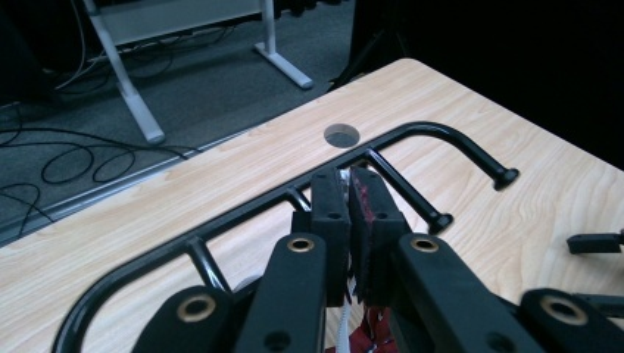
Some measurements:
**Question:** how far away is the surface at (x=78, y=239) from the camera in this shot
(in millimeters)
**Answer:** 323 mm or so.

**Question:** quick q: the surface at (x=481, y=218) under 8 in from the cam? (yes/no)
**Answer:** No.

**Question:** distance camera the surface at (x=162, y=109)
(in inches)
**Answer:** Approximately 56.6 in.

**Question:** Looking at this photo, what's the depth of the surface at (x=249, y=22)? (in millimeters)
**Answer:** It's about 2041 mm away.

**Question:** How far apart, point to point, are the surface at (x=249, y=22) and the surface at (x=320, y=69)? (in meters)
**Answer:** Approximately 0.688 m.

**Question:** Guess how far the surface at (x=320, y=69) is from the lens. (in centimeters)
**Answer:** That's 171.8 cm.

